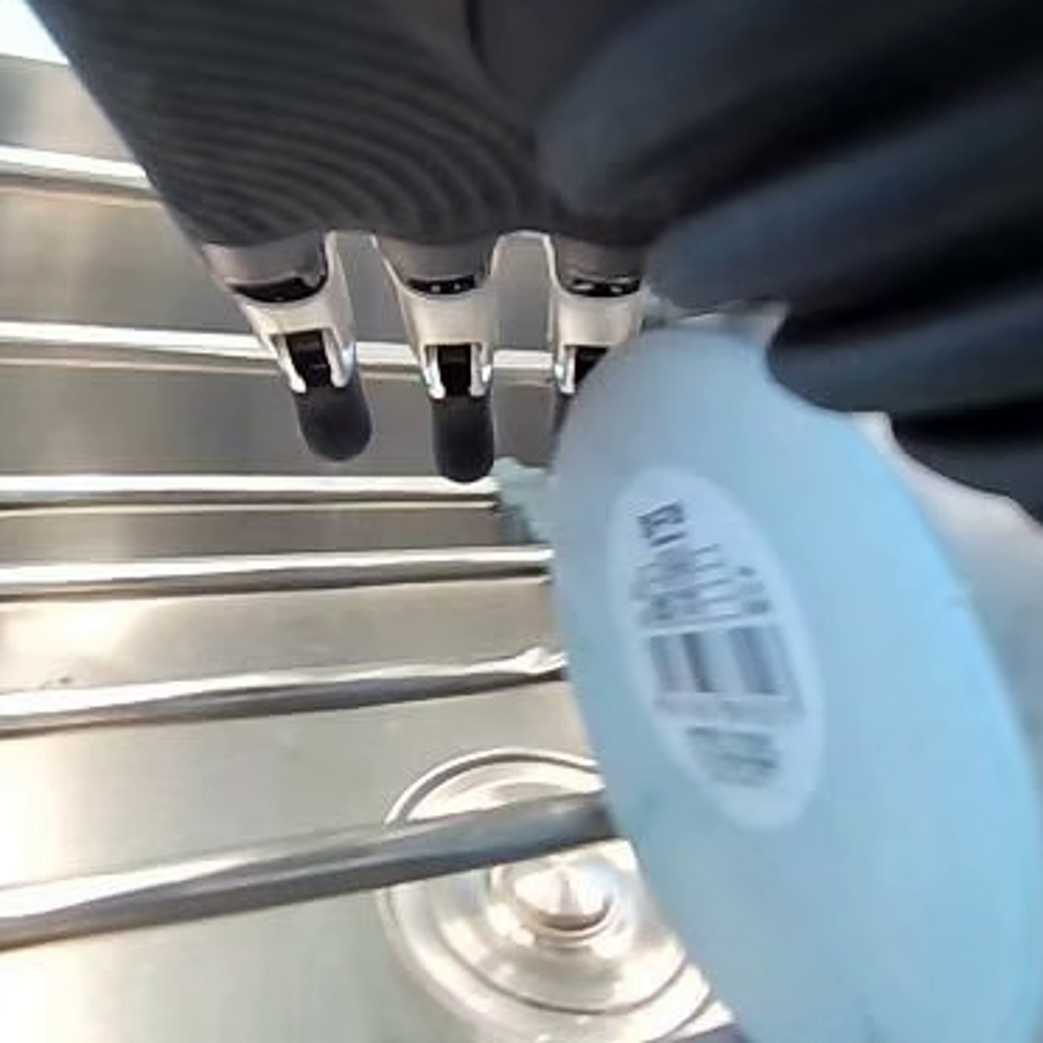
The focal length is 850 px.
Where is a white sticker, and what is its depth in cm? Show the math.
Position in the image: (750, 674)
Edge pixels: (659, 470), (777, 823)
Size in the image = sqrt((777 - 659)^2 + (823 - 470)^2) = 372 px
Physical size: about 3.9 cm
Distance from the camera = focal length * physical size / size in the image = 850 * 3.9 / 372 = 8.9 cm
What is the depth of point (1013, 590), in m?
0.065
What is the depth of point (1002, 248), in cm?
6.0
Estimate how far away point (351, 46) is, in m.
0.073
